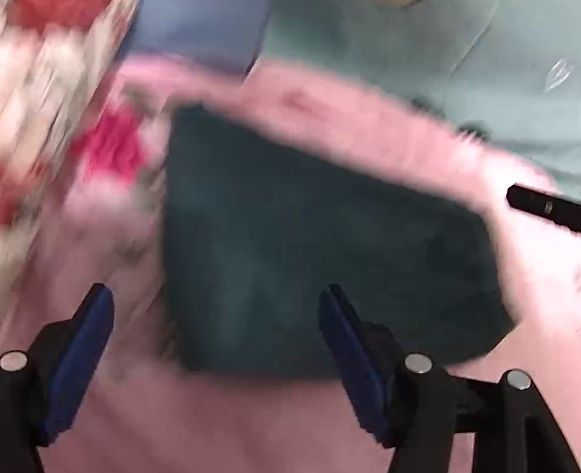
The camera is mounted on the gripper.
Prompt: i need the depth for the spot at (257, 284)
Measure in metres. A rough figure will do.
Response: 0.21 m.

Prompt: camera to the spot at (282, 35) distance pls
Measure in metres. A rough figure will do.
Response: 0.36 m.

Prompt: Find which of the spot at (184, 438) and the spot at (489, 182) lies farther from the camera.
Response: The spot at (489, 182).

